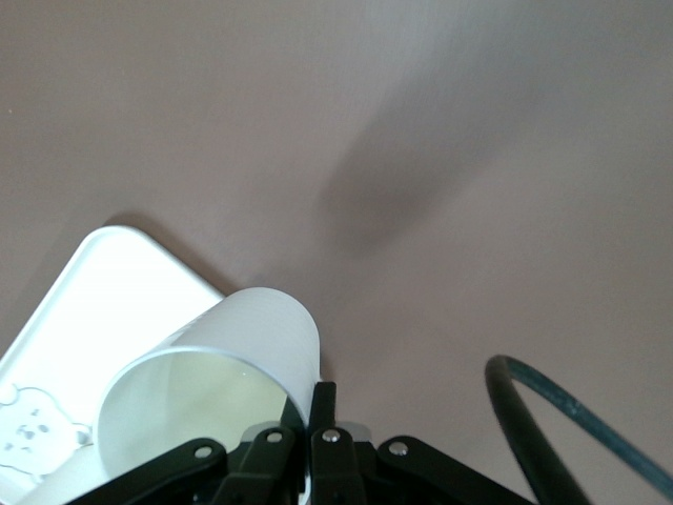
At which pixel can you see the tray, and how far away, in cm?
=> (94, 285), 31 cm
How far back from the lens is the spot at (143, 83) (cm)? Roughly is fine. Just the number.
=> 27
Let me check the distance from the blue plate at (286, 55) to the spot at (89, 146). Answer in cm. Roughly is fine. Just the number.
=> Not in view.
